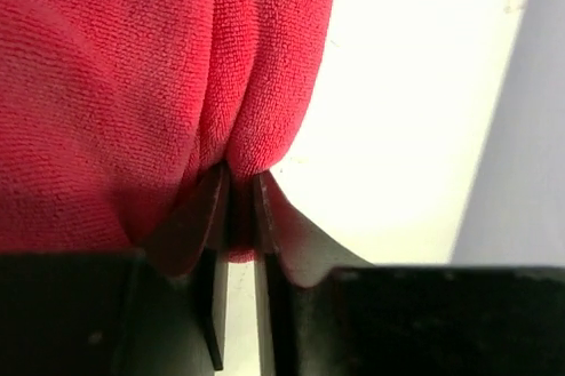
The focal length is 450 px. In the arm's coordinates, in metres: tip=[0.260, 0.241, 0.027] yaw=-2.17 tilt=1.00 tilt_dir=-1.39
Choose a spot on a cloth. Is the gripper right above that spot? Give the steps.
Cloth: pixel (77, 52)
Going straight down, the gripper lands at: (222, 172)
Offset right in the image ≈ -0.053 m
Offset up in the image ≈ 0.045 m
Image right, in the arm's axes = (cos(yaw), sin(yaw)) = (cos(-2.17), sin(-2.17)) = (-0.564, -0.826)
Image up, in the arm's axes = (-sin(yaw), cos(yaw)) = (0.826, -0.564)
Move = offset right * image right + offset up * image up = -0.053 * (-0.564, -0.826) + 0.045 * (0.826, -0.564) = (0.067, 0.018) m
New position = tip + move = (0.260, 0.241) + (0.067, 0.018) = (0.327, 0.259) m
Length of the move = sqrt(0.067^2 + 0.018^2) = 0.069 m
Lined up (within 0.02 m)? 0.069 >= 0.02, so no
